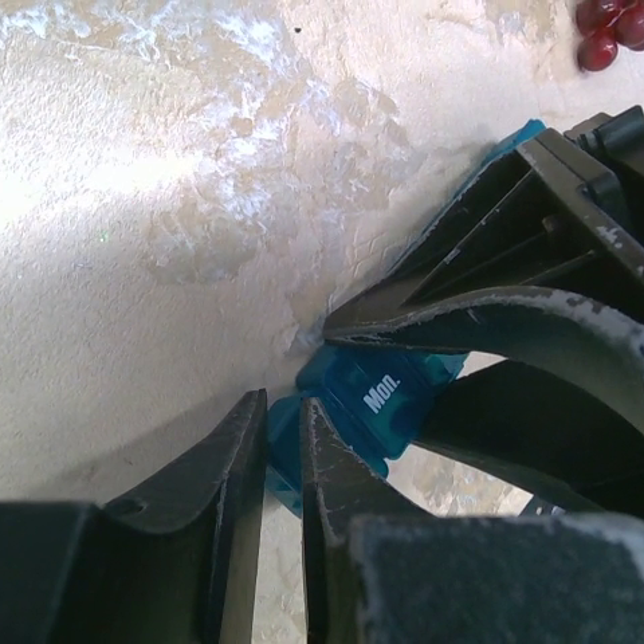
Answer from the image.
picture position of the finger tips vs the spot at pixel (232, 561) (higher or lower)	higher
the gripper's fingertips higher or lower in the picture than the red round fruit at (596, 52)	lower
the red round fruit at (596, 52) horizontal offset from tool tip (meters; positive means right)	0.174
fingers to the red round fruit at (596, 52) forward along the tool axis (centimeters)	23.5
